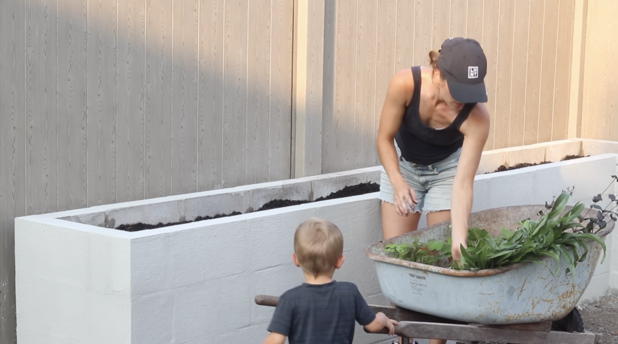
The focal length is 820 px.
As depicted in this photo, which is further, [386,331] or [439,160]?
[439,160]

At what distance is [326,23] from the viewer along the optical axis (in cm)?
599

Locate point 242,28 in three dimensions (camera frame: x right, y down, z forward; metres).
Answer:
(-0.44, -0.94, 5.39)

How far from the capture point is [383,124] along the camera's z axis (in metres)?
4.35

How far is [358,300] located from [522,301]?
3.23 ft

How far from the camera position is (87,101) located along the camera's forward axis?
4602 millimetres

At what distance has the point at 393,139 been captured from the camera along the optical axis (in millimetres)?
4367

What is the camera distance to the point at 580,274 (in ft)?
13.1

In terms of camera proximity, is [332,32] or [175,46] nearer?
[175,46]

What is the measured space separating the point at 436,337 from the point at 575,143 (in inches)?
203

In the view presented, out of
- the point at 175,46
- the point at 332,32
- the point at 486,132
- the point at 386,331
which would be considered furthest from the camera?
the point at 332,32

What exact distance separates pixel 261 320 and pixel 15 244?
132 centimetres

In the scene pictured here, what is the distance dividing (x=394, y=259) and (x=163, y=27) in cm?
213

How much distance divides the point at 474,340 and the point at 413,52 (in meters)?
3.47

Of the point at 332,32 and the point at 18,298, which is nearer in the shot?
the point at 18,298

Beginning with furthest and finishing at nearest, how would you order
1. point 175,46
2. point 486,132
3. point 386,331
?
point 175,46, point 486,132, point 386,331

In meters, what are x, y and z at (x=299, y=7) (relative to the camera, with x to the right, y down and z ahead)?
(-0.07, -1.15, 5.76)

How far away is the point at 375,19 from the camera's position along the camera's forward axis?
636 cm

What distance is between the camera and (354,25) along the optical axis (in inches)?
244

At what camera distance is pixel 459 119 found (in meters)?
4.14

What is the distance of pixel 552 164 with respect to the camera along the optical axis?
6.35 meters

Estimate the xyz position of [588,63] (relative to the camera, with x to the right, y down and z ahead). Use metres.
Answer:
(2.83, -1.10, 8.32)

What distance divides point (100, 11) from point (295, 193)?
5.98ft
